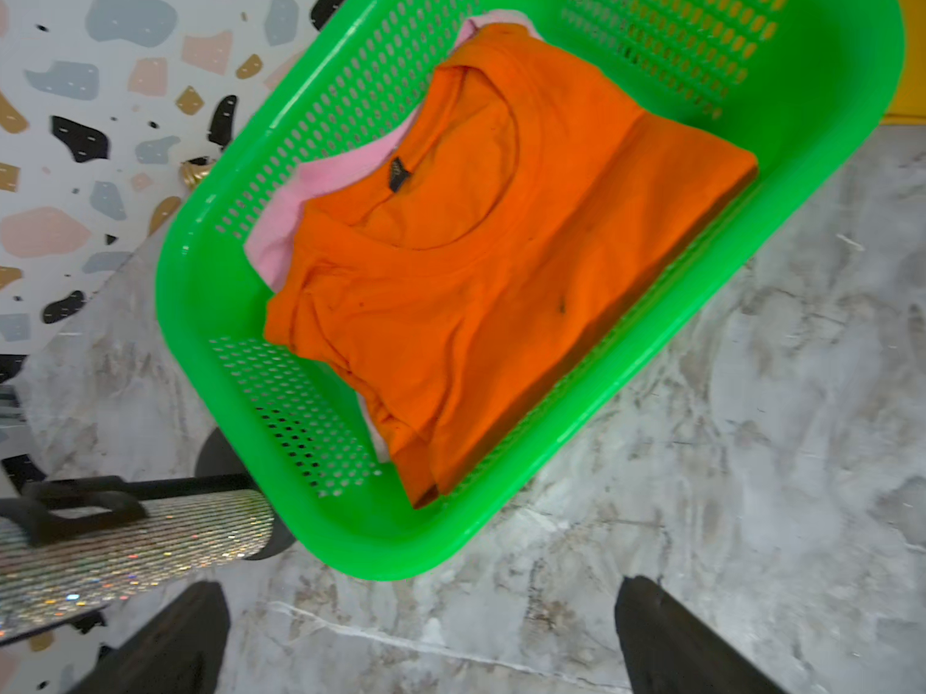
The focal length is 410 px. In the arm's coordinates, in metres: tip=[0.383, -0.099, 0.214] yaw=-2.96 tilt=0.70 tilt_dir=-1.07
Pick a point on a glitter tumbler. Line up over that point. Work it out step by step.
Glitter tumbler: at (66, 558)
Where the gripper would land: (479, 519)
Error right in the image ≈ -0.139 m
Error up in the image ≈ -0.004 m
Image right, in the arm's axes = (cos(yaw), sin(yaw)) = (cos(-2.96), sin(-2.96)) = (-0.984, -0.181)
Image up, in the arm's axes = (-sin(yaw), cos(yaw)) = (0.181, -0.984)
Move = error right · image right + error up · image up = -0.139 · (-0.984, -0.181) + (-0.004) · (0.181, -0.984) = (0.136, 0.029) m
Target = tip + move = (0.383, -0.099) + (0.136, 0.029) = (0.519, -0.070) m
Length of the move = √(0.136² + 0.029²) = 0.139 m
Already lined up (within 0.02 m)? 0.139 ≥ 0.02, so no
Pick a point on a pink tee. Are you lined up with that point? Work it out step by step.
Pink tee: at (288, 216)
Where the gripper would land: (479, 519)
Error right in the image ≈ -0.131 m
Error up in the image ≈ 0.181 m
Image right, in the arm's axes = (cos(yaw), sin(yaw)) = (cos(-2.96), sin(-2.96)) = (-0.984, -0.181)
Image up, in the arm's axes = (-sin(yaw), cos(yaw)) = (0.181, -0.984)
Move = error right · image right + error up · image up = -0.131 · (-0.984, -0.181) + 0.181 · (0.181, -0.984) = (0.162, -0.154) m
Target = tip + move = (0.383, -0.099) + (0.162, -0.154) = (0.545, -0.253) m
Length of the move = √(0.162² + (-0.154)²) = 0.224 m
Lined up (within 0.02 m)? 0.224 ≥ 0.02, so no
